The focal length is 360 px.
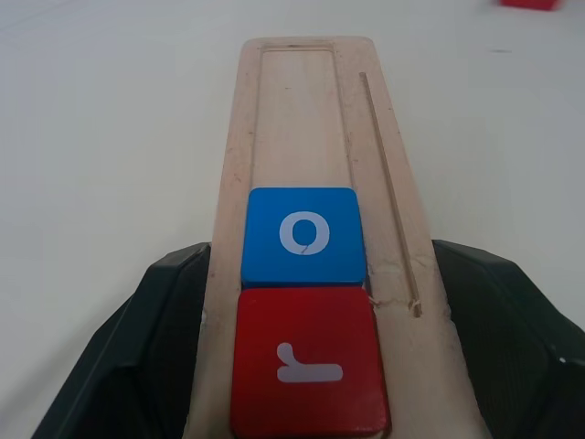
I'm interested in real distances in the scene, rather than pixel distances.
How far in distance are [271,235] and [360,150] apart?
0.159ft

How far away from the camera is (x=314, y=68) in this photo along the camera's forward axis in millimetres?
150

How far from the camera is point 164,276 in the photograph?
0.250 feet

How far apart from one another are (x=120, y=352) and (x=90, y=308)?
0.170ft

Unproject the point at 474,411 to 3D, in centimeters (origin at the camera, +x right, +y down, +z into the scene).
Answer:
(3.9, 4.1, 7.7)

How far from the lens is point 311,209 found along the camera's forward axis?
99mm

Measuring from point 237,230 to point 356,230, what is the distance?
0.109 ft

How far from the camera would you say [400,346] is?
0.273ft

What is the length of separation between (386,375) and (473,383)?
2.0 centimetres

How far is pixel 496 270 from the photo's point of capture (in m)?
0.076

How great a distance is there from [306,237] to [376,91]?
0.252 ft

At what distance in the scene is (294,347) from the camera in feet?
0.256

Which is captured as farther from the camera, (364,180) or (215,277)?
(364,180)

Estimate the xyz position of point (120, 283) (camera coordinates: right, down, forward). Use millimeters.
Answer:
(-51, 19, 107)

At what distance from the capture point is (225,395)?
0.076m

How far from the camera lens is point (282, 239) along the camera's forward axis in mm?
94

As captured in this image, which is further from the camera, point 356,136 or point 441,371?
point 356,136

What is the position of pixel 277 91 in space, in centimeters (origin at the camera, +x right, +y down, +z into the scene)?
(-0.6, -5.1, 14.2)

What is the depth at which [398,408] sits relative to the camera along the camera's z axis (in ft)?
0.247

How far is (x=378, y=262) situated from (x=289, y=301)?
0.091 feet

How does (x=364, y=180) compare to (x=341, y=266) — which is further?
(x=364, y=180)

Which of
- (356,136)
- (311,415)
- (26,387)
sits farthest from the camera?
(356,136)

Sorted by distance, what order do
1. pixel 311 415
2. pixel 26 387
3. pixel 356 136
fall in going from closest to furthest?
pixel 311 415
pixel 26 387
pixel 356 136
